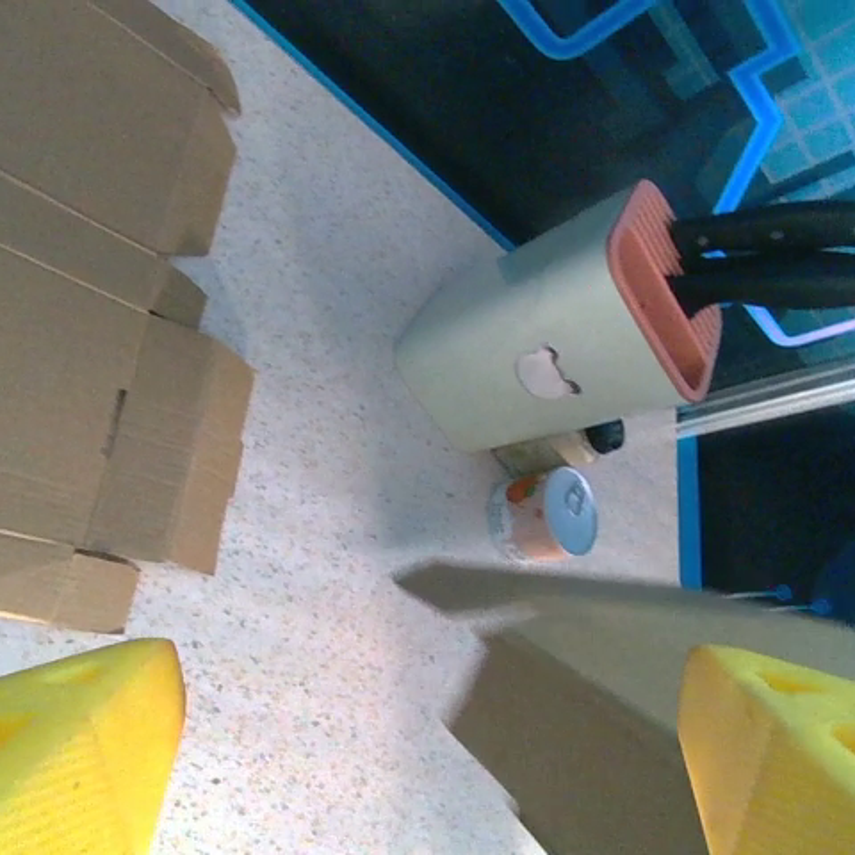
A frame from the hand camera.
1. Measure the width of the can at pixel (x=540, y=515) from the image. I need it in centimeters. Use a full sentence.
The span of the can at pixel (x=540, y=515) from edge to edge is 9.3 centimeters.
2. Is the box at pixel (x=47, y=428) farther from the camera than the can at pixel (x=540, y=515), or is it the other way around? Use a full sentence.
Of the box at pixel (x=47, y=428) and the can at pixel (x=540, y=515), the more remote from the camera is the can.
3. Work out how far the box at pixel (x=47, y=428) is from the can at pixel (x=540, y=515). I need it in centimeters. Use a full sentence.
A string stretched from the box at pixel (x=47, y=428) to the can at pixel (x=540, y=515) would measure 35.8 centimeters.
